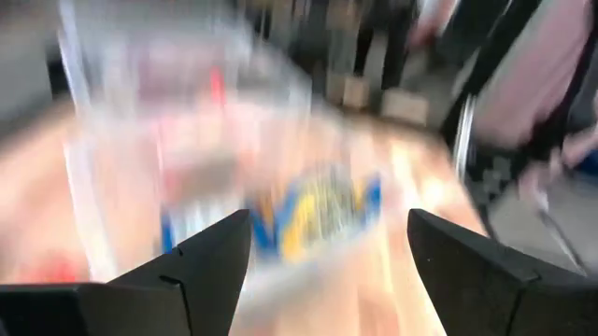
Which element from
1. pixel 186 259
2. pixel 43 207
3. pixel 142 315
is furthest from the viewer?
pixel 43 207

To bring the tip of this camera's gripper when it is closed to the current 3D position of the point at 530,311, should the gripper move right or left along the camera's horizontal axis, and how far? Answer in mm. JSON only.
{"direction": "right", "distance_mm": 33}

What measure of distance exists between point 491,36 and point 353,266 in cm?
55.4

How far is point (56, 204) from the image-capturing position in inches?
15.20

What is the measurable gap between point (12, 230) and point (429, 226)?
1.488ft

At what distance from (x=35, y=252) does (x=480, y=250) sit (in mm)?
431

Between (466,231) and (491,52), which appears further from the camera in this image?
(491,52)

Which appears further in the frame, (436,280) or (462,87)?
(462,87)

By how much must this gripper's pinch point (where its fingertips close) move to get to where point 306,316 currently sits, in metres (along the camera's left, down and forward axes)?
(0.004, 0.150, 0.237)

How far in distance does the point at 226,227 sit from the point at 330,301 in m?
0.323

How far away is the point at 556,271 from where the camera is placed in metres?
0.062

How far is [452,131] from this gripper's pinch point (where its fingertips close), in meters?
0.715

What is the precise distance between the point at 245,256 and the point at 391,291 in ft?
1.192

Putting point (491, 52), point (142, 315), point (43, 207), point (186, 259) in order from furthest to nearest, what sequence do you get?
point (491, 52) > point (43, 207) > point (186, 259) > point (142, 315)

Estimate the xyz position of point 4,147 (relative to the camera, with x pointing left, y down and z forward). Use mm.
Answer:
(438, -33, 441)

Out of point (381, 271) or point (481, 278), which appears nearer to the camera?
point (481, 278)

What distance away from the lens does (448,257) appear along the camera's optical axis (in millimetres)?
81

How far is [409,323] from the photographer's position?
37.4 centimetres

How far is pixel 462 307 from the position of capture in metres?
0.076

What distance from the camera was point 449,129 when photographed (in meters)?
0.730

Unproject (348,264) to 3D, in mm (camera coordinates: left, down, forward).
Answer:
(-65, 133, 426)

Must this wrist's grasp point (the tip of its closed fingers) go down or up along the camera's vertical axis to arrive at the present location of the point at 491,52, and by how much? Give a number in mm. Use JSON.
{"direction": "up", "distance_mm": 267}

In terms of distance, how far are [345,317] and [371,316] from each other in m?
0.035

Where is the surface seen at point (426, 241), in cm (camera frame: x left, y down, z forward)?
(-3.8, 2.2, 9.2)

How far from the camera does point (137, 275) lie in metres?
0.061

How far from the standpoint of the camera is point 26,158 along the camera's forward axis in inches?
17.25

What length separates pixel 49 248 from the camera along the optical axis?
337mm
